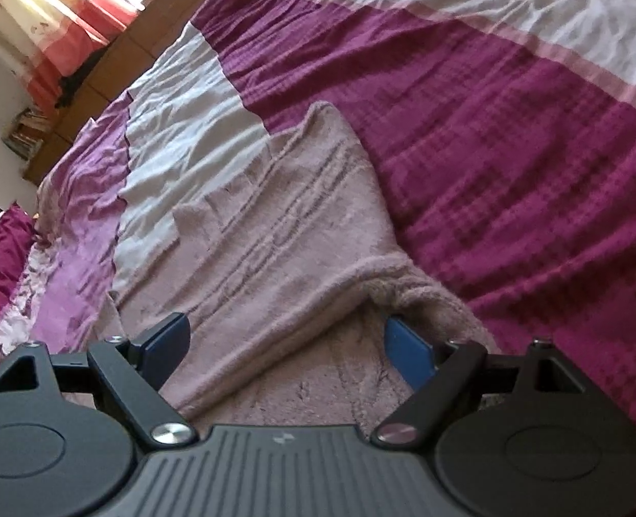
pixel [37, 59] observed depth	171 cm.
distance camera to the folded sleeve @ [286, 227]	25 cm.
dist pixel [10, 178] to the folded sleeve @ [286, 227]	260 cm.
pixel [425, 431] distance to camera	6 cm.
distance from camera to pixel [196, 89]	60 cm.
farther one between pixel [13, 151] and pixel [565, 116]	Pixel [13, 151].
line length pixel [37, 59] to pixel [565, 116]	275 cm.
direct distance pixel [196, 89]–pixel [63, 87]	199 cm.
